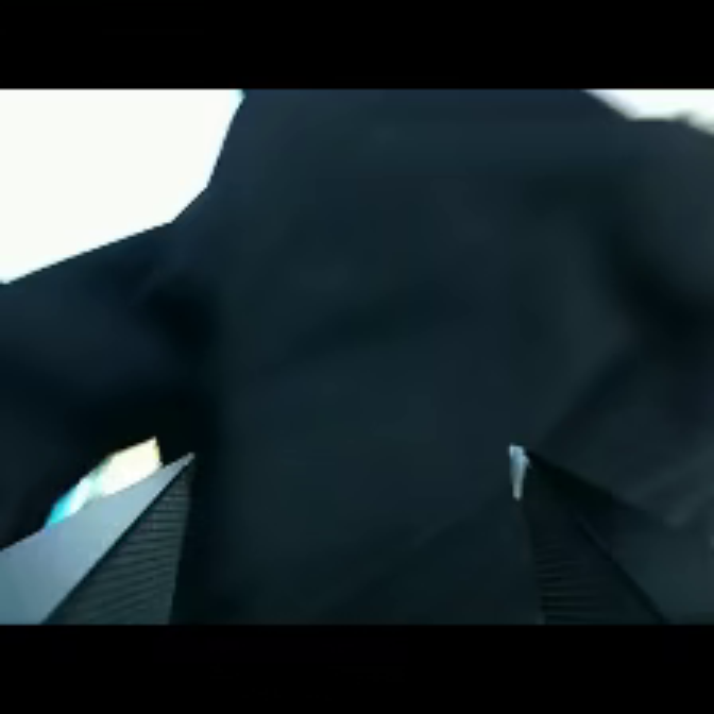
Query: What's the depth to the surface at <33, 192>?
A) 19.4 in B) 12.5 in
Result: B) 12.5 in
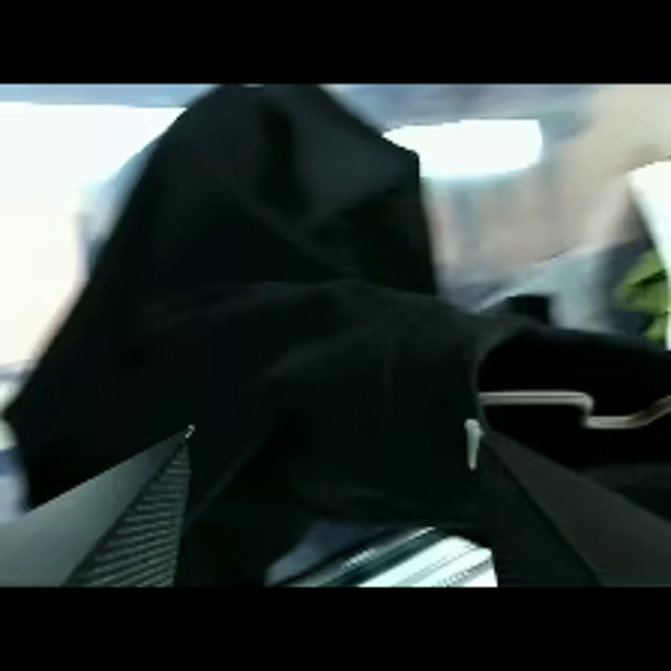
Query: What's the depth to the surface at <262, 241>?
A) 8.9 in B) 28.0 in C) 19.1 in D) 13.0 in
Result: C) 19.1 in
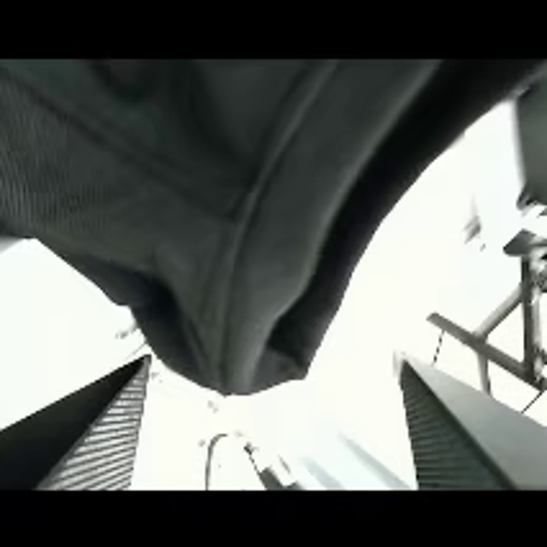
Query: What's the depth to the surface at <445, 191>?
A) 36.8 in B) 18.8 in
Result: B) 18.8 in
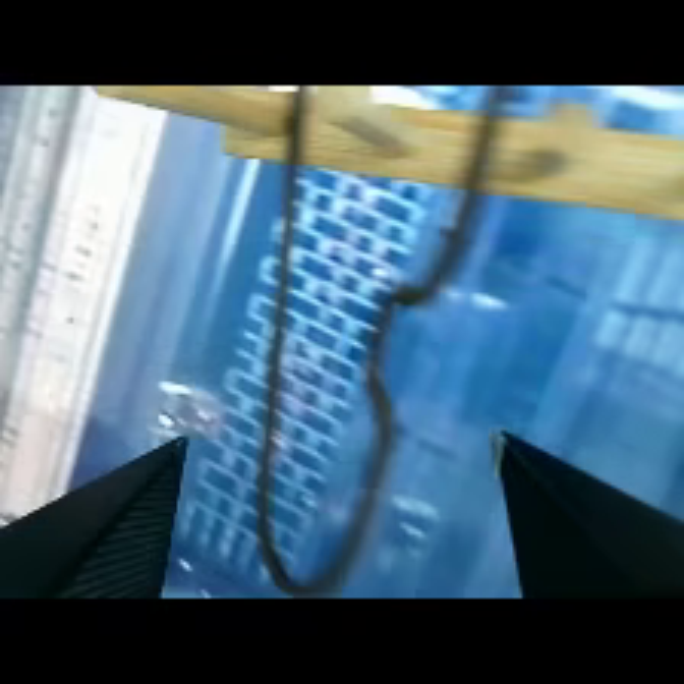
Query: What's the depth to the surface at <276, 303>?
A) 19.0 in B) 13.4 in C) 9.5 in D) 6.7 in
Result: C) 9.5 in
